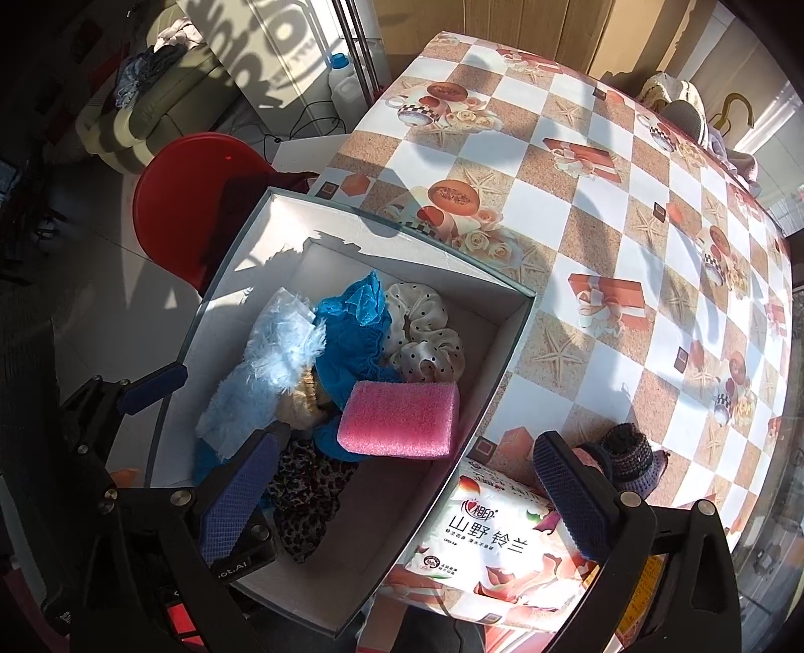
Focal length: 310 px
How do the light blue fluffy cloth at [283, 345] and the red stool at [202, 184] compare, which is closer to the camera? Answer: That's the light blue fluffy cloth.
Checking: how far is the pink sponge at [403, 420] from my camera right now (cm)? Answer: 16.8 cm from the camera.
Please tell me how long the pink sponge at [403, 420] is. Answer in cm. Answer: Estimated 6.7 cm.
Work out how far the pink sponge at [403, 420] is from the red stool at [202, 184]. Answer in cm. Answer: Roughly 62.6 cm in a straight line.
